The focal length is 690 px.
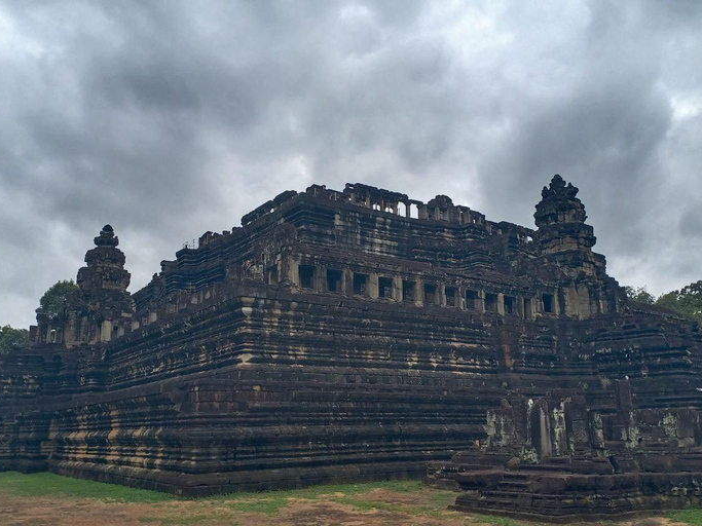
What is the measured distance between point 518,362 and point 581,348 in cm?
449

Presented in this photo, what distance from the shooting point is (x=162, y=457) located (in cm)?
2060

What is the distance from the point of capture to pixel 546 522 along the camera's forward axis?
13874mm

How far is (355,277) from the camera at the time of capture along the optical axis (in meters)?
33.6

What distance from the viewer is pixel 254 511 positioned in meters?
15.7

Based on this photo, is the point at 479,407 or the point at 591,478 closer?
the point at 591,478

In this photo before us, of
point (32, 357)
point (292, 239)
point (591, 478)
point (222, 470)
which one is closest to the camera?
point (591, 478)

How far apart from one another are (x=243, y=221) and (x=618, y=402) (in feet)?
93.7

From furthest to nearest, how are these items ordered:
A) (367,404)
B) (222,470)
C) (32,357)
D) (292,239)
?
(32,357), (292,239), (367,404), (222,470)

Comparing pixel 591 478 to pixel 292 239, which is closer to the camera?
pixel 591 478

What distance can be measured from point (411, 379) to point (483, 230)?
20.2m

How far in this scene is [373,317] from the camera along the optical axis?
2793cm

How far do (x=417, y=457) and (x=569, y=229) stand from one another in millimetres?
21142

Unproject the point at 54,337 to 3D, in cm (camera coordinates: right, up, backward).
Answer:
(-2028, -510, -4749)

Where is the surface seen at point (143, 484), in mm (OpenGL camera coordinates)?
(-6187, -6600, -20665)

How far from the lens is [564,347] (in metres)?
33.6

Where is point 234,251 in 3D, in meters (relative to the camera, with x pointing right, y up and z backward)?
(-7.15, 0.73, -42.69)

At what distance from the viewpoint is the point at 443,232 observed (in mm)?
44428

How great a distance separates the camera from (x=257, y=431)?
20474mm

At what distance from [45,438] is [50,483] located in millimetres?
8330

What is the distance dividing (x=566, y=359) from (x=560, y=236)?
31.4 feet

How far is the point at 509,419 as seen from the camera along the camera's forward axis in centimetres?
2077

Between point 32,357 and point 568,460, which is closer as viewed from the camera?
point 568,460
